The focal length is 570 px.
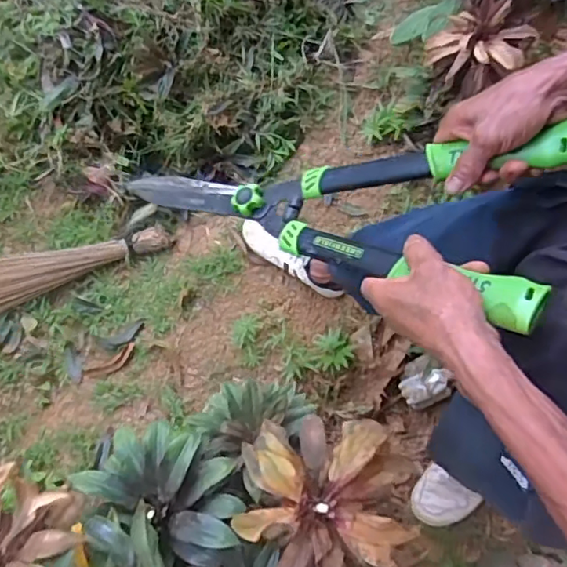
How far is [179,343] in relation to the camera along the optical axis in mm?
1236

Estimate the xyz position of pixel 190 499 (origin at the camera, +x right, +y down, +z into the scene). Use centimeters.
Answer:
(-11.3, 25.4, 70.3)

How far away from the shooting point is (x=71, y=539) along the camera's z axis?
0.604m

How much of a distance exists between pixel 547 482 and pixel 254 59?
111.9cm

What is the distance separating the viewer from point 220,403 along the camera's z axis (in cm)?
83.4

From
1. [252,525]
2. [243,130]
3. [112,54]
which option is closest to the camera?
[252,525]

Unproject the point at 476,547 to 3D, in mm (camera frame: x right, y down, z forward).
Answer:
(379, 516, 1213)

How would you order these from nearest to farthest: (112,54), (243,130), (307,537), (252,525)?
(252,525) < (307,537) < (112,54) < (243,130)

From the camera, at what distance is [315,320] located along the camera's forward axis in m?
1.268

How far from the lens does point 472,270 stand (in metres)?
0.464

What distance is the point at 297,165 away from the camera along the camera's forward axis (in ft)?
4.338

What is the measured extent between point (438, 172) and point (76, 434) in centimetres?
97.0

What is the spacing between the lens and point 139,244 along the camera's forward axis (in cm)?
126.2

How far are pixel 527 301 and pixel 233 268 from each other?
890 mm

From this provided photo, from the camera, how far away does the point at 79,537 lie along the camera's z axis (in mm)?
607

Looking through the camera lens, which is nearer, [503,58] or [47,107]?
[503,58]

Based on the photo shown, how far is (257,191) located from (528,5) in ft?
2.021

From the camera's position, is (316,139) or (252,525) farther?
(316,139)

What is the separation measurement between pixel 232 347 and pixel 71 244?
1.534 feet

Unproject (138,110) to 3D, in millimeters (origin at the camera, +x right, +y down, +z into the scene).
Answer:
(-330, -394, 1230)

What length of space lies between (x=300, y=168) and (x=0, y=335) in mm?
785

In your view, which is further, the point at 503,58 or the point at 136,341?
the point at 136,341

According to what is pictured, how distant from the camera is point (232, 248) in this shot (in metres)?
1.295
